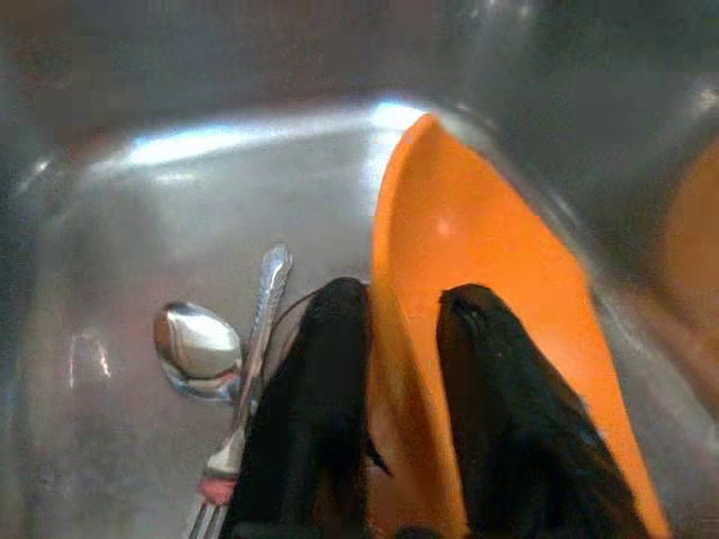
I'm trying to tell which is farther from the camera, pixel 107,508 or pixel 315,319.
pixel 107,508
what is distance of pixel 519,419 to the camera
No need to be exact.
63 mm
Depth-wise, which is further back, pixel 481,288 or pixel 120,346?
pixel 120,346
